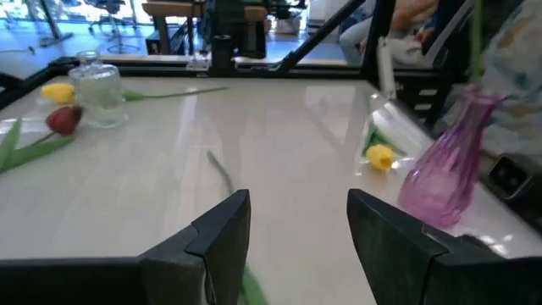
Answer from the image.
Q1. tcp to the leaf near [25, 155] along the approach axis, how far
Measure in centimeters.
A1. about 23.2 cm

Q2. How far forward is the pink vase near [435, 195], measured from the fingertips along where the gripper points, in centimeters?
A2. about 16.1 cm

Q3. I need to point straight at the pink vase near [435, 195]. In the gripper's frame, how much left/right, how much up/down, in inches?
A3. 6.3 in right, then 3.3 in down

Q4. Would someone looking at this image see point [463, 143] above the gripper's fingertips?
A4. yes

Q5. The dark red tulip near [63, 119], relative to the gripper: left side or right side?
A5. left

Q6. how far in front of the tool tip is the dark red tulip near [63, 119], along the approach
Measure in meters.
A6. about 0.284 m

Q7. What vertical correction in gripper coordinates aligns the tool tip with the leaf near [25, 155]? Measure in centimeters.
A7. 6.4 cm down

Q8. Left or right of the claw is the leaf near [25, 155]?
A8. left

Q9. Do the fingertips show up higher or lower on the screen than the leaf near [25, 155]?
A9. lower

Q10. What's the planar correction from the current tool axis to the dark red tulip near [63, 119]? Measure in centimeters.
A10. 31.3 cm left, then 2.9 cm down

